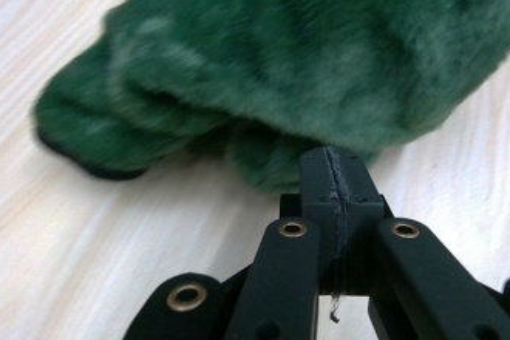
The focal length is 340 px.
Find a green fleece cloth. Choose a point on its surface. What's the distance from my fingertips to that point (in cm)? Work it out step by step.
Where the fingertips would meet: pixel (328, 173), depth ≈ 11.2 cm
Green fleece cloth: pixel (254, 65), depth ≈ 10.3 cm
Forward = object depth - fingertip depth = 10.3 - 11.2 = -0.9 cm
Right of the fingertips ≈ -2.4 cm
Down from the fingertips ≈ -3.4 cm
Distance = √(forward² + right² + down²) = √((-0.9)² + (-2.4)² + (-3.4)²) = 4.3 cm
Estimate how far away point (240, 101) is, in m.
0.10
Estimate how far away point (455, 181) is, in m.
0.16
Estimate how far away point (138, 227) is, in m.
0.14
